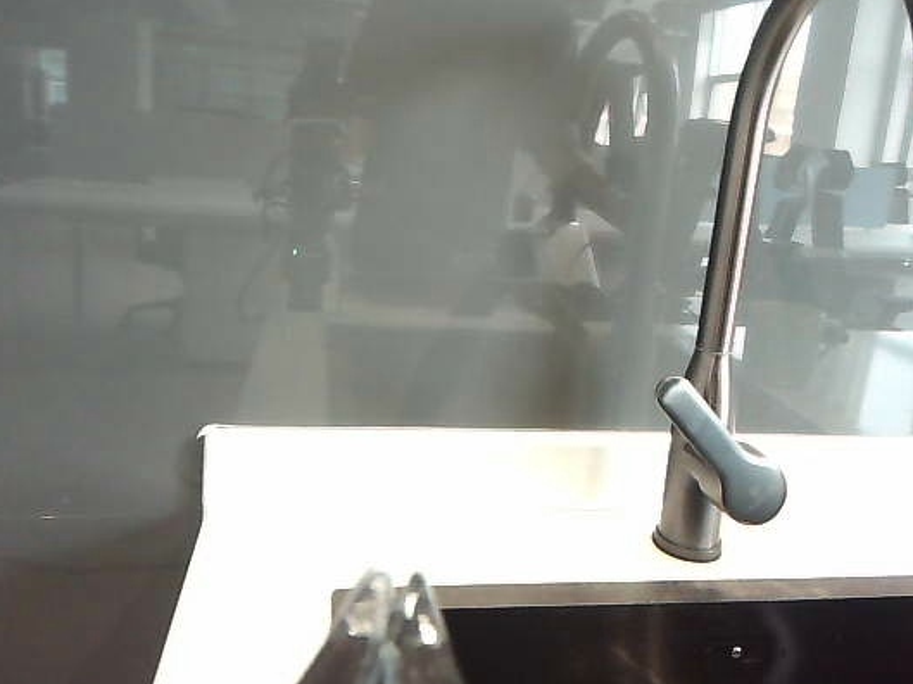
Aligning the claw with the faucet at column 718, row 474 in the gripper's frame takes 153 mm right and 247 mm down.
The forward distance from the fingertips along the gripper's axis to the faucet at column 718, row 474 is 295 mm.
